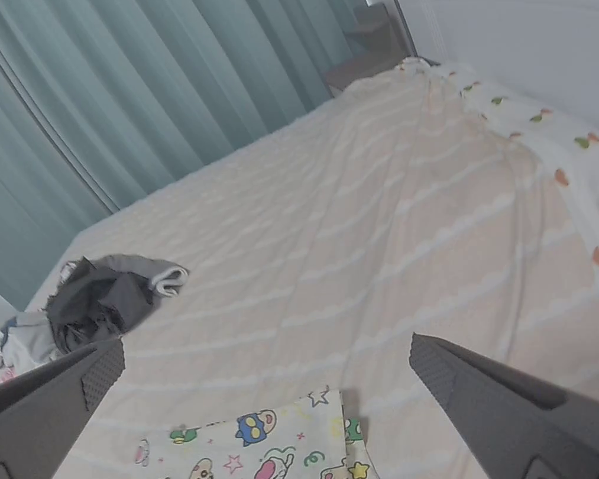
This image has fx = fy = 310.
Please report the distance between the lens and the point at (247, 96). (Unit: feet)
Estimated at 4.5 ft.
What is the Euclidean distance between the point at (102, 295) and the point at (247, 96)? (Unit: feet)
Roughly 3.7 ft.
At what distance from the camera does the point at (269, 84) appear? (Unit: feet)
Somewhere near 4.5 ft.
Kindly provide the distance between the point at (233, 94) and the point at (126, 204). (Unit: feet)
roughly 2.9 ft
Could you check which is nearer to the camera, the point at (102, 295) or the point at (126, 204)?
The point at (102, 295), it seems.
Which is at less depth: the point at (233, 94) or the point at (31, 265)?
Closer: the point at (233, 94)
